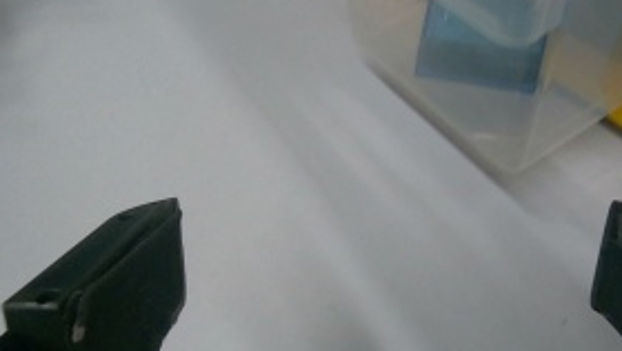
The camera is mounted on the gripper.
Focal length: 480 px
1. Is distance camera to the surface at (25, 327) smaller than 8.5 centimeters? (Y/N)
Y
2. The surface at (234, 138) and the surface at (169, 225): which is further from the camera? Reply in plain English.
For the surface at (234, 138) versus the surface at (169, 225), the deeper object is the surface at (234, 138).
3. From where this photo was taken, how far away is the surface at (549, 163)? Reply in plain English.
The depth of the surface at (549, 163) is 21.1 centimeters.
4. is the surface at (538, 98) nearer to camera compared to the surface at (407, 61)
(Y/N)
Y
